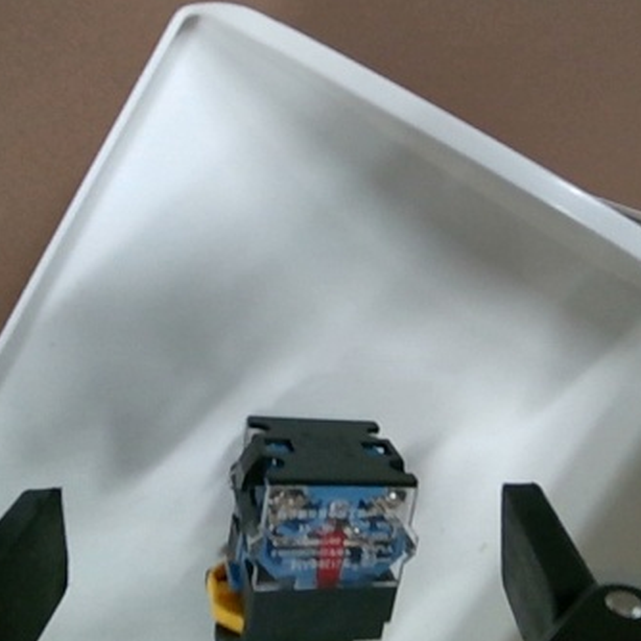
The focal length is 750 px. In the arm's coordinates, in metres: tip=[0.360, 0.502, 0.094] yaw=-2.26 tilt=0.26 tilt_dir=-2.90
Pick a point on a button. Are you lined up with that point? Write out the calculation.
Button: pixel (325, 534)
Spot straight below the gripper: (283, 501)
Offset right in the picture ≈ 0.007 m
Offset up in the picture ≈ -0.001 m
Picture right, in the arm's axes = (cos(yaw), sin(yaw)) = (cos(-2.26), sin(-2.26)) = (-0.636, -0.772)
Picture up, in the arm's axes = (-sin(yaw), cos(yaw)) = (0.772, -0.636)
Move = offset right × picture right + offset up × picture up = 0.007 × (-0.636, -0.772) + (-0.001) × (0.772, -0.636) = (-0.005, -0.005) m
Goal = tip + move = (0.360, 0.502) + (-0.005, -0.005) = (0.355, 0.497) m
Length of the move = √((-0.005)² + (-0.005)²) = 0.007 m
Lined up (within 0.02 m)? 0.007 < 0.02, so yes
